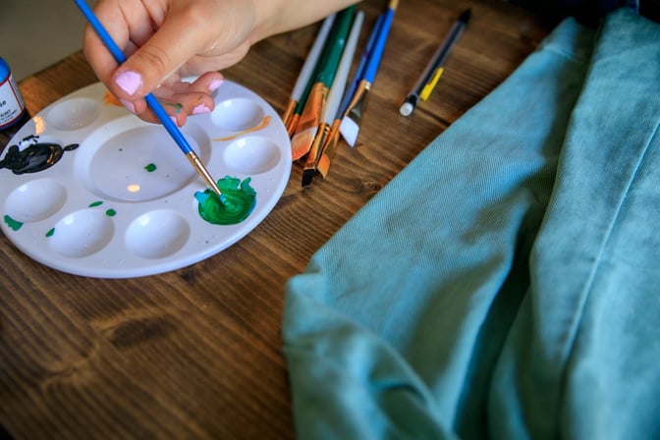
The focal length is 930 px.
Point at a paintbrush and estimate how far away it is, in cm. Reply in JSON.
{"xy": [332, 99], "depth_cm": 58.2}
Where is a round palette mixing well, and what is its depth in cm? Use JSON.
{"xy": [137, 160], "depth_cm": 56.1}
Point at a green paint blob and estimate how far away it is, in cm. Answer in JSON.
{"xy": [229, 202], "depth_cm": 52.7}
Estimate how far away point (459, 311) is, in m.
0.463
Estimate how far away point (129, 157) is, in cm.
56.3
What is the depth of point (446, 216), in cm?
51.3
